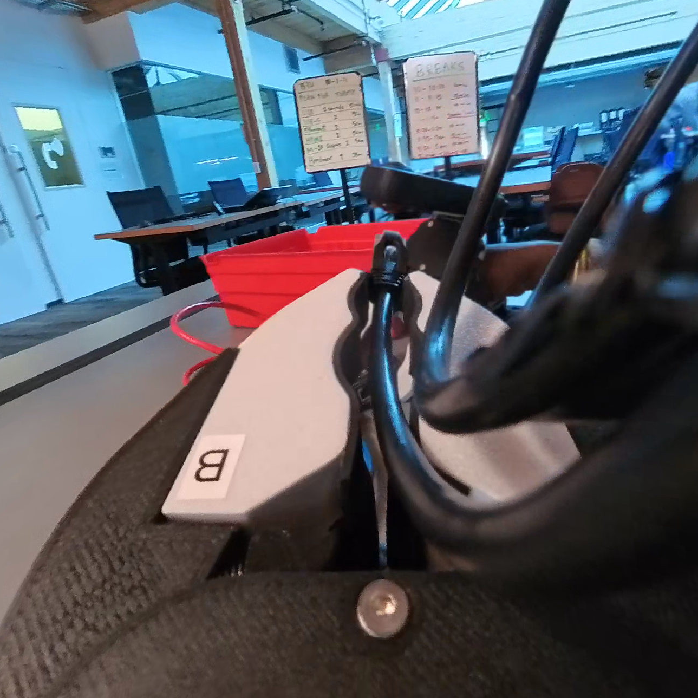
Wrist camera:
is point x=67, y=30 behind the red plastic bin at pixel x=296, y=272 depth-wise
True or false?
true

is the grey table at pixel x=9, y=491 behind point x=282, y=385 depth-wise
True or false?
true

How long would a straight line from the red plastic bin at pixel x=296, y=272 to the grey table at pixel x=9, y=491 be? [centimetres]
The distance separating the red plastic bin at pixel x=296, y=272 and the grey table at pixel x=9, y=491 is roughly 30.4 centimetres.

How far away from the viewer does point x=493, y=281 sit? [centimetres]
From the viewpoint of this photo, point x=493, y=281 is 35.2 centimetres away.

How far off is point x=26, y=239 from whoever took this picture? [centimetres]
In this image, the depth of point x=26, y=239 is roughly 455.3 centimetres.

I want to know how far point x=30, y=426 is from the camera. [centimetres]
The camera is separated from point x=30, y=426 by 43.6 centimetres.

